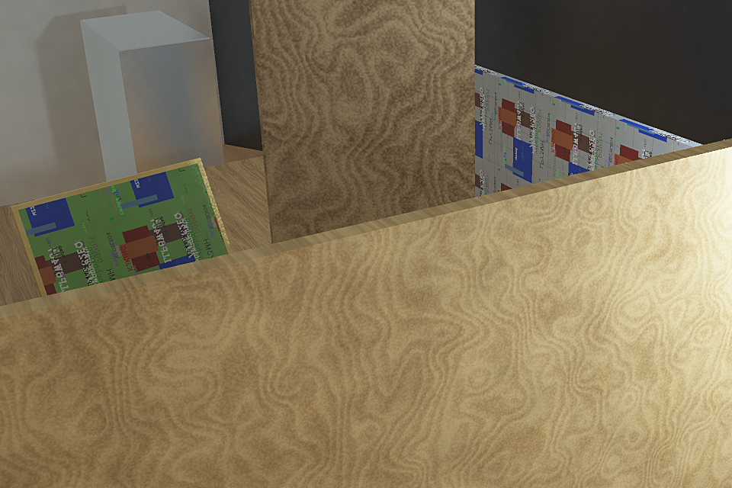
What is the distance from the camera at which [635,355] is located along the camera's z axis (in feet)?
3.237

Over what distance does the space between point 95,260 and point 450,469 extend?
0.891m

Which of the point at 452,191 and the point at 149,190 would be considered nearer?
the point at 452,191

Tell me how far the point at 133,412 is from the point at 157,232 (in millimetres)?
953

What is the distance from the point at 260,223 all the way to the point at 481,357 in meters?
1.135

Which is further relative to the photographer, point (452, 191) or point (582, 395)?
point (452, 191)

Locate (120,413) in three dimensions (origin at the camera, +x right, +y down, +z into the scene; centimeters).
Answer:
(-19.1, 13.2, 74.7)

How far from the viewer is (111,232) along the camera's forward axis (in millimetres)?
1633

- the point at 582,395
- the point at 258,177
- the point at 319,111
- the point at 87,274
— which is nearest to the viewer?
the point at 582,395

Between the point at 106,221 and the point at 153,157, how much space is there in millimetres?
1623

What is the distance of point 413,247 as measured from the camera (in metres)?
0.816

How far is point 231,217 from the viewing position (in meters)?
2.010

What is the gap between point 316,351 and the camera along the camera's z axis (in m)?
0.809

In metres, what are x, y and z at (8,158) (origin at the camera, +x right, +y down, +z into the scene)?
(-1.437, -0.341, 3.841)

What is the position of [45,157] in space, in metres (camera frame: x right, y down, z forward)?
(-1.337, -0.361, 3.989)

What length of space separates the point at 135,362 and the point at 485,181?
1433 mm

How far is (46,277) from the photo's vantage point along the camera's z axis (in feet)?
5.136

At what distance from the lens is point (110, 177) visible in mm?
3735

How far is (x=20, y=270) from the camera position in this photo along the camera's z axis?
181.5 centimetres

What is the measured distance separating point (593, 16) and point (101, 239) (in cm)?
245.9

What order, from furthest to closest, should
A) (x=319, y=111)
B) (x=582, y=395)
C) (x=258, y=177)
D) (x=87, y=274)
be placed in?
(x=258, y=177) → (x=87, y=274) → (x=319, y=111) → (x=582, y=395)

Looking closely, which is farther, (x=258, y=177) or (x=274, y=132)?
(x=258, y=177)

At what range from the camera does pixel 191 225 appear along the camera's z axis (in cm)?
171.0
